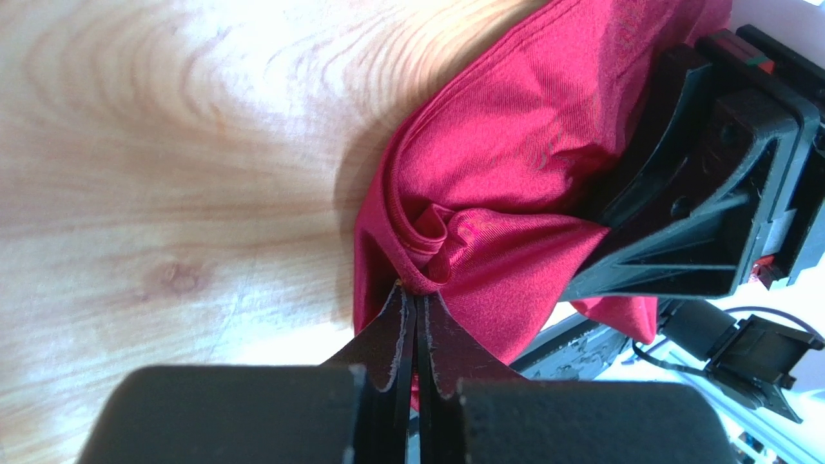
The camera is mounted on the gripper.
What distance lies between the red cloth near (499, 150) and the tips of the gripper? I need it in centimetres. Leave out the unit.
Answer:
5.7
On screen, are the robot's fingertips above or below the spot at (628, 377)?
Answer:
above
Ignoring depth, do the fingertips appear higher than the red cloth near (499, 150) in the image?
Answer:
no
